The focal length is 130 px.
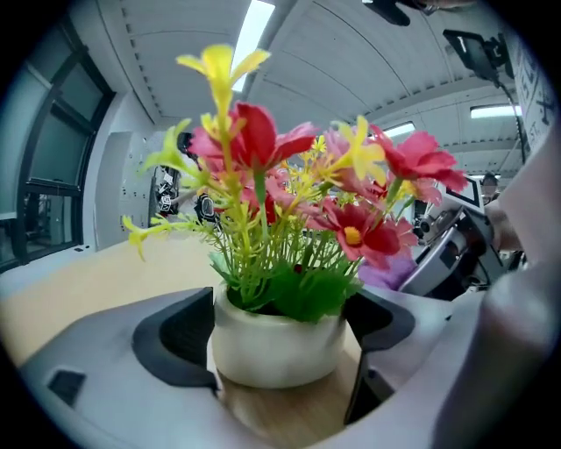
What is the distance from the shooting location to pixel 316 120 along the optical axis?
2359mm

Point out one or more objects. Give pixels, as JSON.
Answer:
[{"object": "cloth", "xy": [385, 267]}]

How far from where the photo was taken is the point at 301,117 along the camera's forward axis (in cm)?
230.4

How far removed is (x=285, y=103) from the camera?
1961 mm

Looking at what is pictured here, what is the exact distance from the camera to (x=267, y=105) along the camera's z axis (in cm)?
201.2

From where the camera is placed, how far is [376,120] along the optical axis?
178.5cm

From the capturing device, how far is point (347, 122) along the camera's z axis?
220.9cm

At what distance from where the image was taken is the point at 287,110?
7.063ft

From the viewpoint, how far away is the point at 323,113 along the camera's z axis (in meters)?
2.111
